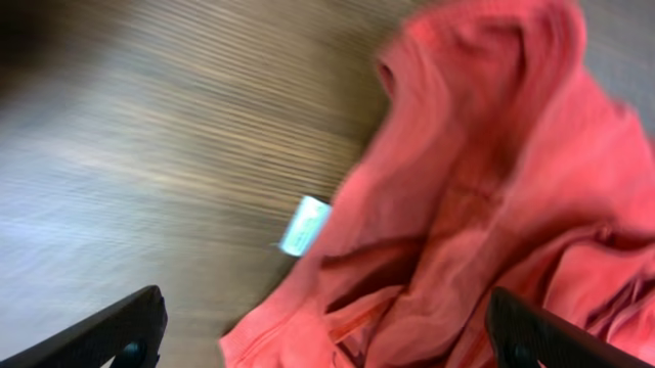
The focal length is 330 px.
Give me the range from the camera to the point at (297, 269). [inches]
7.1 in
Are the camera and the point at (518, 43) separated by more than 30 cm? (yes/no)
no
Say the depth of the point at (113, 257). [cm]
16.0 cm
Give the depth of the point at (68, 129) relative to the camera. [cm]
13.5 cm
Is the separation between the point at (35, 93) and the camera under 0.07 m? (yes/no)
no
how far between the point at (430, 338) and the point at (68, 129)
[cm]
20.3 cm
